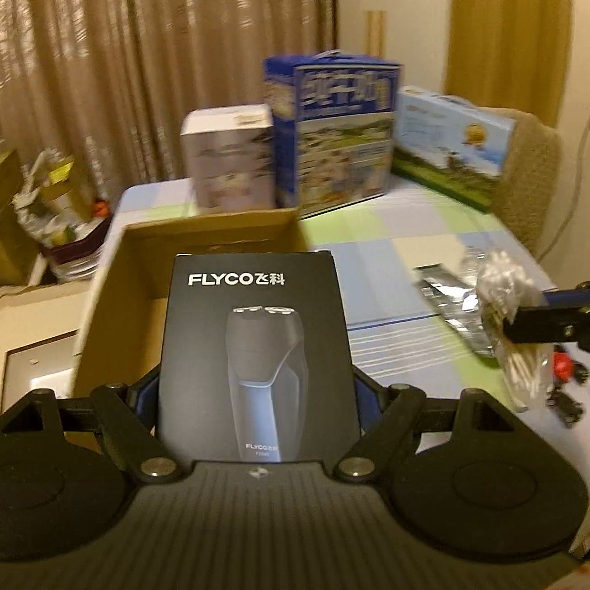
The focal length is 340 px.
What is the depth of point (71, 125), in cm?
130.5
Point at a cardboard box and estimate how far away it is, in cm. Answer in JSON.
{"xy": [452, 146], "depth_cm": 57.7}
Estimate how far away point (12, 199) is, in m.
0.941
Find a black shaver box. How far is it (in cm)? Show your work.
Position in the image: (256, 384)
Endpoints: (161, 360), (351, 360)
Size in pixels = 351 - 161 = 190 px
True size ≈ 7.3 cm
Depth = focal length × true size / size in pixels = 340 × 7.3 / 190 = 13.1 cm
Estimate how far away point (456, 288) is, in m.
0.413
